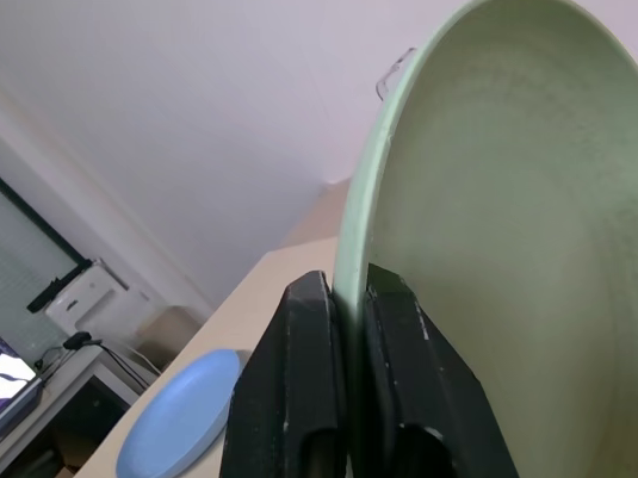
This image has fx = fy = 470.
Which is more close to camera, the spot at x=298, y=81 or the spot at x=506, y=264? Reply in plain English.

Pretty sure it's the spot at x=506, y=264.

Which is more close to camera, the spot at x=443, y=191 or the spot at x=246, y=74? Reply in plain English.

Pretty sure it's the spot at x=443, y=191.

Which is more close to camera, the spot at x=304, y=279 or the spot at x=571, y=25? Reply in plain English.

Pretty sure it's the spot at x=304, y=279.

How far back from the lens is the spot at x=409, y=217? Give it in meters. Reply in plain English.

Approximately 0.123 m.

Not the pixel distance, the real one: how far is the spot at x=443, y=191 from the spot at x=304, y=279? Give it in meters. Reply in plain English.

About 0.065 m, straight-line.

